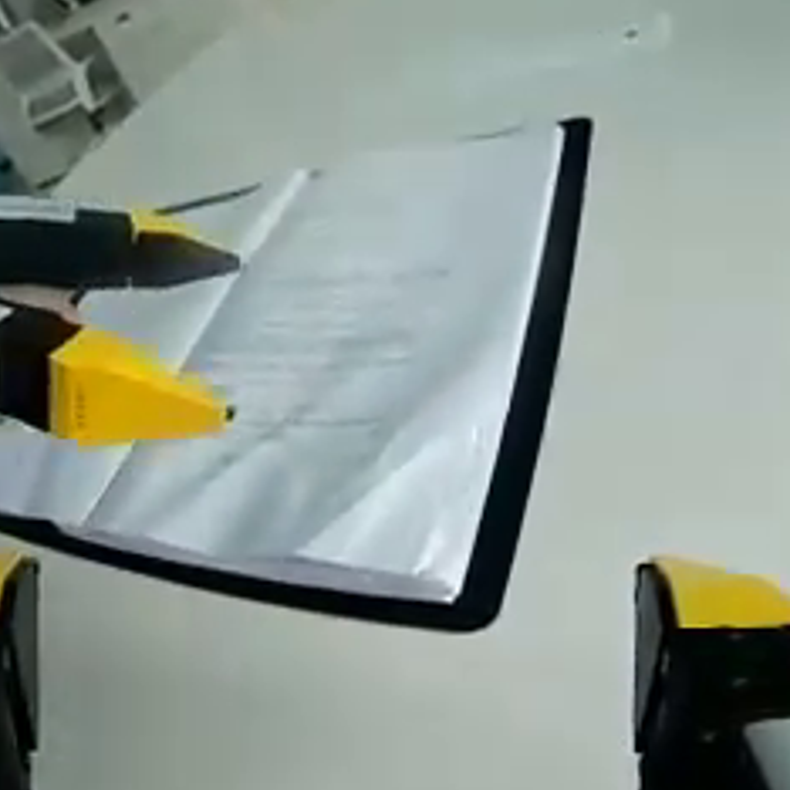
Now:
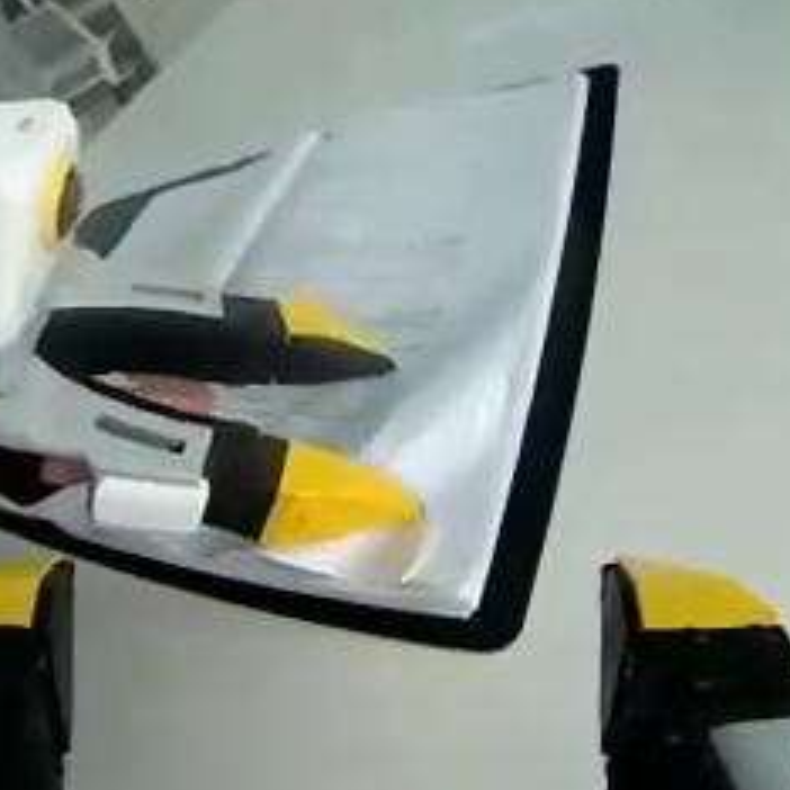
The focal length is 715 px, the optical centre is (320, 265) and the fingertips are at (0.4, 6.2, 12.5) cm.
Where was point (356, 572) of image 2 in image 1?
[344, 563]
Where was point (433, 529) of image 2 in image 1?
[417, 525]
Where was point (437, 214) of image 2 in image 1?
[424, 248]
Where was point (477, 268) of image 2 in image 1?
[463, 297]
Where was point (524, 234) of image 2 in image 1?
[504, 267]
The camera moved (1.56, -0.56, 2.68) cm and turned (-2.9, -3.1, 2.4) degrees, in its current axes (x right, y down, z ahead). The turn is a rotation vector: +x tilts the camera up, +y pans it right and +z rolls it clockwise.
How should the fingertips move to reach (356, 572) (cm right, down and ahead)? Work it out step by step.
Match in image 1: (344, 563)
Lens distortion: large, but it mostly cancels out here
Without the rotation = (344, 563) rotated by (2.9, 3.1, -2.4) degrees = (394, 520)
Disparity in y = 520 - 572 = -52 px
Pixels from centre = 520 - 265 = 255 px
Depth = (focal length * move down - pixels from centre * move ahead) / disparity = (715 * (-0.56) - 255 * 2.68) / (-52) = (-400.4 - 683.4) / (-52) = -1083.8 / (-52) = 20.8 cm
Right of the camera: about 1.1 cm
Down from the camera: about 9.6 cm
From the fingertips = (right, down, depth) - fingertips = (1.1, 9.6, 20.8) - (0.4, 6.2, 12.5) = (0.7, 3.4, 8.3) cm
Is that point where the fingertips would close? no
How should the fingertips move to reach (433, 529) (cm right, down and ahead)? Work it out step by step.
Match in image 1: (417, 525)
Lens distortion: large, but it mostly cancels out here
Without the rotation = (417, 525) rotated by (2.9, 3.1, -2.4) degrees = (465, 482)
Disparity in y = 482 - 529 = -47 px
Pixels from centre = 482 - 265 = 217 px
Depth = (focal length * move down - pixels from centre * move ahead) / disparity = (715 * (-0.56) - 217 * 2.68) / (-47) = (-400.4 - 581.56) / (-47) = -981.96 / (-47) = 20.9 cm
Right of the camera: about 3.5 cm
Down from the camera: about 8.2 cm
From the fingertips = (right, down, depth) - fingertips = (3.5, 8.2, 20.9) - (0.4, 6.2, 12.5) = (3.1, 2.0, 8.4) cm
Is that point where the fingertips would close? no
